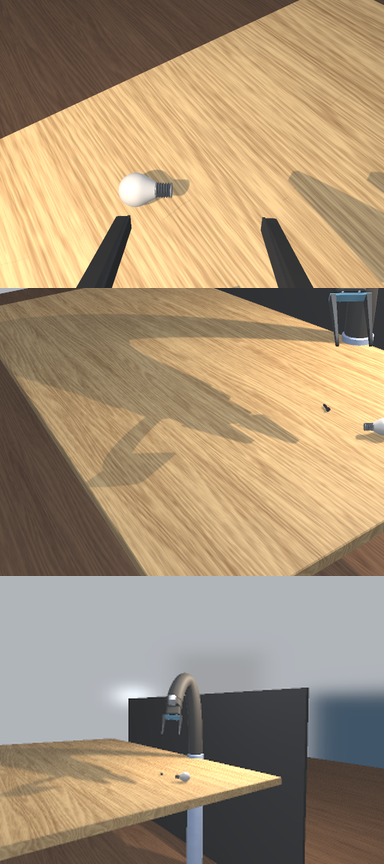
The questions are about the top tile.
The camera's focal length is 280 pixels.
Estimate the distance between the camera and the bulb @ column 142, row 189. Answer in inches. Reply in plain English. Seen from the camera, the bulb @ column 142, row 189 lies at a depth of 11.0 inches.
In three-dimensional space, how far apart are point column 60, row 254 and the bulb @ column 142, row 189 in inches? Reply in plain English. Measured point to point, point column 60, row 254 and the bulb @ column 142, row 189 are 4.0 inches apart.
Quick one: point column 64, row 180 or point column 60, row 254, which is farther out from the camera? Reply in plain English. Between point column 60, row 254 and point column 64, row 180, the more distant from the lens is point column 64, row 180.
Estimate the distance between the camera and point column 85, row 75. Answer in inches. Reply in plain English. The distance between the lens and point column 85, row 75 is 52.7 inches.
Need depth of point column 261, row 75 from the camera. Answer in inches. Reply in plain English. Point column 261, row 75 is at a depth of 16.5 inches.
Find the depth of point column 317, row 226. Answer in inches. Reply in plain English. From the viewpoint of this photo, point column 317, row 226 is 11.5 inches away.
